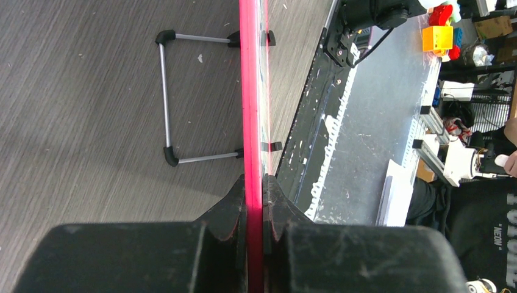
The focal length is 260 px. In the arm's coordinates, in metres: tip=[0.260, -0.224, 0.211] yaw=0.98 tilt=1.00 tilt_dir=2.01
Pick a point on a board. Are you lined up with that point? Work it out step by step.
Board: pixel (253, 30)
Where the gripper would land if it went straight down: (149, 155)
Gap right in the image ≈ -0.035 m (as if seen from straight overhead; perspective puts the point's pixel right of the landing spot)
Gap up in the image ≈ 0.061 m
Image right, in the arm's axes = (cos(yaw), sin(yaw)) = (cos(0.98), sin(0.98)) = (0.557, 0.830)
Image up, in the arm's axes = (-sin(yaw), cos(yaw)) = (-0.830, 0.557)
Move = gap right × image right + gap up × image up = -0.035 × (0.557, 0.830) + 0.061 × (-0.830, 0.557) = (-0.070, 0.005) m
Target = tip + move = (0.260, -0.224) + (-0.070, 0.005) = (0.190, -0.219) m
Distance to move = √((-0.070)² + 0.005²) = 0.070 m
Lined up (within 0.02 m)? 0.070 ≥ 0.02, so no
